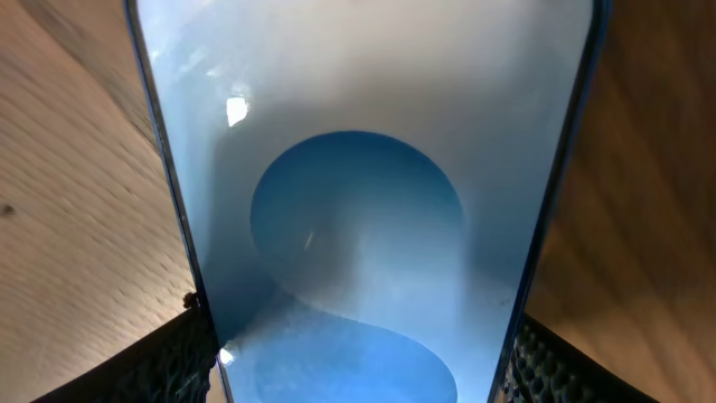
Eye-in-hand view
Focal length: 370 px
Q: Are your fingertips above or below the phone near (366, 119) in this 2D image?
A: Below.
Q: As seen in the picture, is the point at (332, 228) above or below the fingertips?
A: Above.
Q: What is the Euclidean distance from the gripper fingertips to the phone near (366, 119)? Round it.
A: 6 cm.
